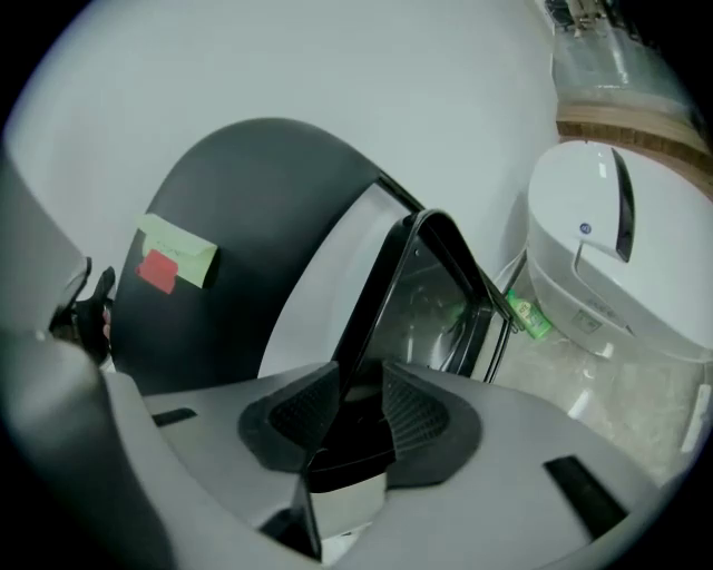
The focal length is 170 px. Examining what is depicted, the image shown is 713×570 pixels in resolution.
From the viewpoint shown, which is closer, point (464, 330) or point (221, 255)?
point (221, 255)

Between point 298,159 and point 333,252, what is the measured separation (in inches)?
5.62

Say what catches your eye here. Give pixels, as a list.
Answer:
- green label (526, 315)

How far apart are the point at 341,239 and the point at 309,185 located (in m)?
0.108

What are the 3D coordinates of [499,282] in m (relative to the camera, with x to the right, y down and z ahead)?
(0.544, 0.004, 0.533)

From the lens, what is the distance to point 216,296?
0.138 metres

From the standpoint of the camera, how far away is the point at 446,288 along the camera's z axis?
313 mm

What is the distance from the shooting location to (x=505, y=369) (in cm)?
51.4

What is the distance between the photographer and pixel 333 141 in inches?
6.63

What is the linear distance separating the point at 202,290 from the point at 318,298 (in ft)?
0.592

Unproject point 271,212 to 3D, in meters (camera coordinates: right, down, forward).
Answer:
(-0.086, -0.069, 0.151)

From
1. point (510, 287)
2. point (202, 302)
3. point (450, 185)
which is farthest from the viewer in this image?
point (510, 287)

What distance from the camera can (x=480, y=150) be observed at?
0.915 ft

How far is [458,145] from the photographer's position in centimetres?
25.8

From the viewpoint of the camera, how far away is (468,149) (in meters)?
0.269

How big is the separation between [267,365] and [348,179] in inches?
13.67

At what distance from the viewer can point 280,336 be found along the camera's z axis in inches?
11.03

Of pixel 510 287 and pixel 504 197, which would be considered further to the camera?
pixel 510 287
